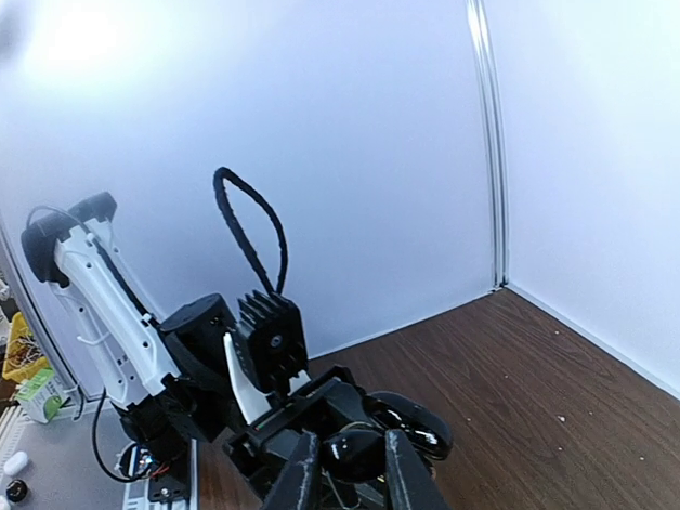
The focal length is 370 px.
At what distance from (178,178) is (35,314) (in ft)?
1.365

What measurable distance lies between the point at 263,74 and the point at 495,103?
1.548 feet

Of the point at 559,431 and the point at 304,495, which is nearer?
the point at 304,495

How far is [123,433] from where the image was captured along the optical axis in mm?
547

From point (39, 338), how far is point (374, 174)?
759mm

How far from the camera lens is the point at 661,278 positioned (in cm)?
40.8

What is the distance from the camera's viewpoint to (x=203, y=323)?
0.255m

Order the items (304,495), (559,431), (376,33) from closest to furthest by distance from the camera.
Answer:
(304,495)
(559,431)
(376,33)

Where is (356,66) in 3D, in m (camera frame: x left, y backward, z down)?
(-0.029, -0.601, -0.338)

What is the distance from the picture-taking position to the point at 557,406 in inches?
17.78

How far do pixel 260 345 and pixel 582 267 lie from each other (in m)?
0.633

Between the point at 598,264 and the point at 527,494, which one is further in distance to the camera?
the point at 598,264

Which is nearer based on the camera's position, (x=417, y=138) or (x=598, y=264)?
(x=598, y=264)

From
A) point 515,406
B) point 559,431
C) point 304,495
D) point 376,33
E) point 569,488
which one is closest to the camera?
point 304,495

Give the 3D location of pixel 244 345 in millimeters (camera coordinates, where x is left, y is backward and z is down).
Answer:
(47, -173, 45)

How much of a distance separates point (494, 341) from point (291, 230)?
428 millimetres

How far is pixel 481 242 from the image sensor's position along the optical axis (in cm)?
81.0

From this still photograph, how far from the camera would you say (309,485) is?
6.9 centimetres

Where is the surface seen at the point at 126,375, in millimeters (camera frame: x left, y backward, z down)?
(281, -409, 158)

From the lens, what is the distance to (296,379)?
0.229 meters

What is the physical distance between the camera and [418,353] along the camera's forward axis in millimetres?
648

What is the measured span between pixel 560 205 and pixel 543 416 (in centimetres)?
38.2

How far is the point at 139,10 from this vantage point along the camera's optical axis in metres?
0.453
